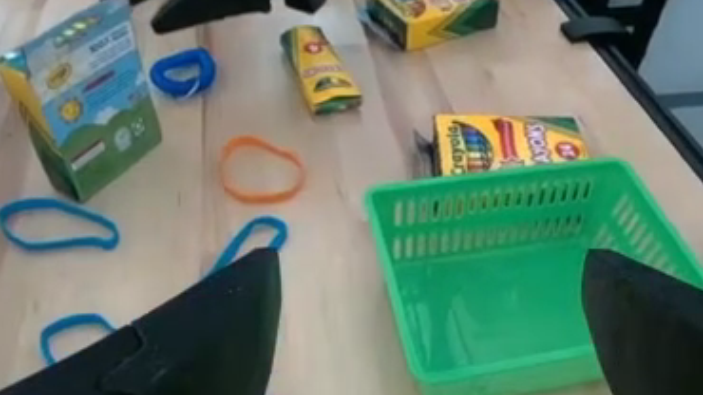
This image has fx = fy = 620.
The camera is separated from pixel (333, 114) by 45.6 cm.
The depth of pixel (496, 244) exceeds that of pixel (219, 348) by 28.3 cm.
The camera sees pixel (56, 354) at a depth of 32.0 cm.
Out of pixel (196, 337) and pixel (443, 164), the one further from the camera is pixel (443, 164).
